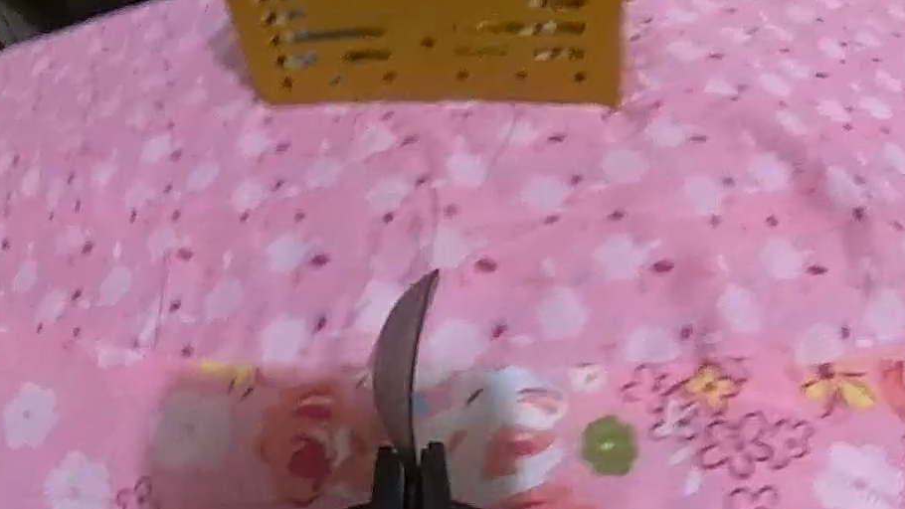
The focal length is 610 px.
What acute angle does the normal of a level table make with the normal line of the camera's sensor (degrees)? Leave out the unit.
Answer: 41
